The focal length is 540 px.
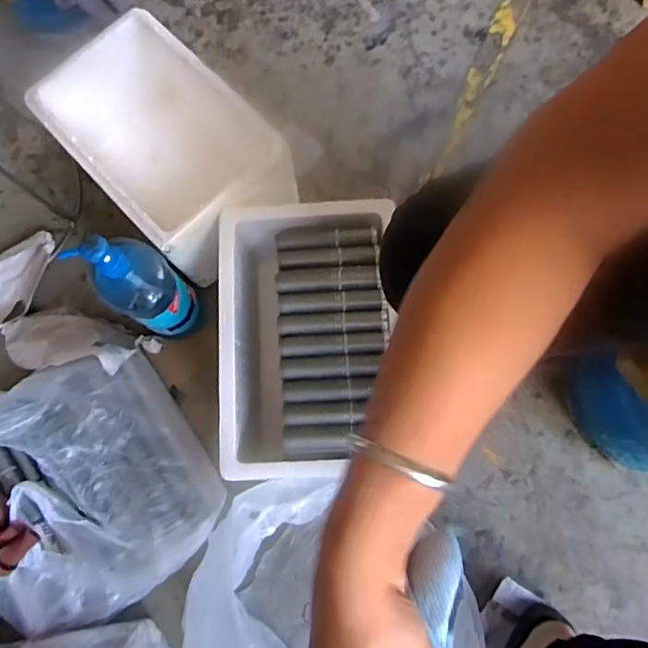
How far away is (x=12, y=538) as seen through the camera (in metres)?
0.674

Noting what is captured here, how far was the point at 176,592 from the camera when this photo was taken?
0.704 m

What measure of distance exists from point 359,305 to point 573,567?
44.7cm

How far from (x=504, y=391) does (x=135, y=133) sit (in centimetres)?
76.7

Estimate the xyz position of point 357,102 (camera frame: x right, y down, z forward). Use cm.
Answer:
(5.5, -36.4, 88.3)

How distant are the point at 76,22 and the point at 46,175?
0.900ft

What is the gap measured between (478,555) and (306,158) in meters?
0.639

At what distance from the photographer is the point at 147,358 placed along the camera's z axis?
0.790 meters

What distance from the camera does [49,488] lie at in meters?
0.698

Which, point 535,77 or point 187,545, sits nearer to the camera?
point 187,545

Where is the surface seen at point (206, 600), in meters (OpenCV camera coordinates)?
(-0.121, 0.285, 0.554)

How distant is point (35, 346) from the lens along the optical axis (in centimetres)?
76.2

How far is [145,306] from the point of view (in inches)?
26.42

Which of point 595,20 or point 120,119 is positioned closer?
point 120,119

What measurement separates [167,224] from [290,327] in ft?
1.195

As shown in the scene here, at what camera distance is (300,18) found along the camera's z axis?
0.962m

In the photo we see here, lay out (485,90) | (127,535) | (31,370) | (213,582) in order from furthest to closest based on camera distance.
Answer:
(485,90), (31,370), (127,535), (213,582)

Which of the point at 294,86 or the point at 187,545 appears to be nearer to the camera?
the point at 187,545

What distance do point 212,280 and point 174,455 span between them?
261 millimetres

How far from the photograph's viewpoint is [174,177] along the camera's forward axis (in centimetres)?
87.2

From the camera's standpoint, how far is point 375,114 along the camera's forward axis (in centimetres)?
87.4

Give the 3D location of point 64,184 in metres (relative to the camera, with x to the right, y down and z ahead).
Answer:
(-0.433, -0.233, 0.895)

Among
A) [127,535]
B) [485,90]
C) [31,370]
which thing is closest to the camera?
[127,535]
